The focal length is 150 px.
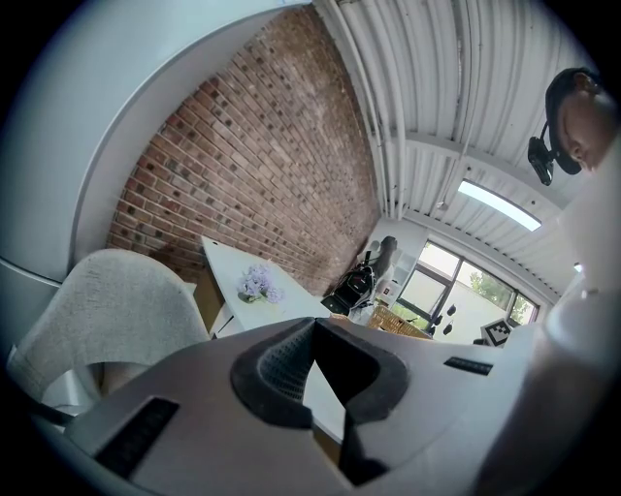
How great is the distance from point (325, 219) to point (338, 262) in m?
1.059

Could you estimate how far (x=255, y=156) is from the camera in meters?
0.813

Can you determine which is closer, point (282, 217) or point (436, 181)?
point (282, 217)

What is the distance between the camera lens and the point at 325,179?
137.9 cm

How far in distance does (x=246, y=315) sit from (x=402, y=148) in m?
2.084

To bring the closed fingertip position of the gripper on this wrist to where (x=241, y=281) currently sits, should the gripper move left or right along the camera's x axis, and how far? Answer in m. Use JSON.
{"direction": "left", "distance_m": 0.236}

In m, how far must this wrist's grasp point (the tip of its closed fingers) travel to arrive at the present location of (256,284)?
0.363

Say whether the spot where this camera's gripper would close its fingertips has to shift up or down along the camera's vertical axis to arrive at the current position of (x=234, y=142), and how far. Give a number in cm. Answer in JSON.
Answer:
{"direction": "up", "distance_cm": 64.8}

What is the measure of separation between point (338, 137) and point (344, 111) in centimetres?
27.6

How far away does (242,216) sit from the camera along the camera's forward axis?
946 mm

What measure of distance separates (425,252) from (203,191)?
12.982ft

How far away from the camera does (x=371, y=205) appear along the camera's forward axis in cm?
252.9

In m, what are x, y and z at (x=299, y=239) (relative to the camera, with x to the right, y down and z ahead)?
(-0.140, -0.065, 1.504)

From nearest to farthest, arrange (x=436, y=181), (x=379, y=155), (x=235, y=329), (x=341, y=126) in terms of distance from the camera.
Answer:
(x=235, y=329) → (x=341, y=126) → (x=379, y=155) → (x=436, y=181)

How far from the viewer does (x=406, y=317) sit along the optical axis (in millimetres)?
2731

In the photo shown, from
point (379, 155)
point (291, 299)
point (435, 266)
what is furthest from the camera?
point (435, 266)

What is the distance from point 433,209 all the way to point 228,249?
135.92 inches

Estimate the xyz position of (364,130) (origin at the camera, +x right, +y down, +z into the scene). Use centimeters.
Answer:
(61.6, -139.4, 143.9)

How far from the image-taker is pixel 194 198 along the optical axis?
67.0 centimetres

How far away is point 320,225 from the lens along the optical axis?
5.456ft

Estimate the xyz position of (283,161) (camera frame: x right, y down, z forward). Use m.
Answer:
(-0.212, -0.620, 0.973)

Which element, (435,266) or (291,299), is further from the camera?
(435,266)

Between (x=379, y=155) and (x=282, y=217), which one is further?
(x=379, y=155)

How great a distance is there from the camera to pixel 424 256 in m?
2.909

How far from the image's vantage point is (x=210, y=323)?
0.557 meters

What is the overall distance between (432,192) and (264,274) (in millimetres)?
3019

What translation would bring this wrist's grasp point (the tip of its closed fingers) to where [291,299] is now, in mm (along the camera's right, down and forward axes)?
(-110, 204, 560)
